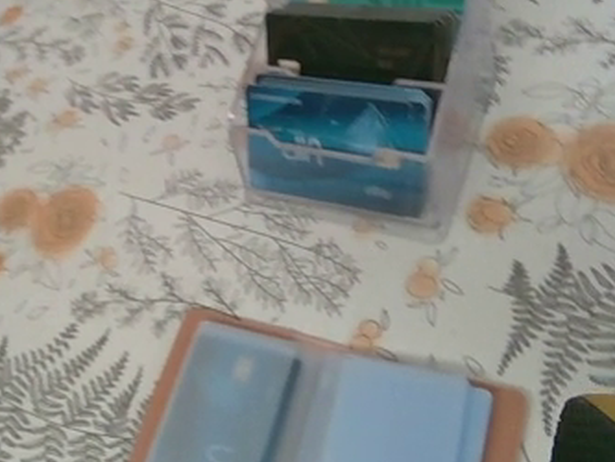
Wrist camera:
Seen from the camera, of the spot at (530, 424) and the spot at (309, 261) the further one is the spot at (309, 261).
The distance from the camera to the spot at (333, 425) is 31 cm.
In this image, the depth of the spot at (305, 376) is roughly 32 cm.
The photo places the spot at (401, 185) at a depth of 33 cm.
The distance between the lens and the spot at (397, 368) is 31 cm.
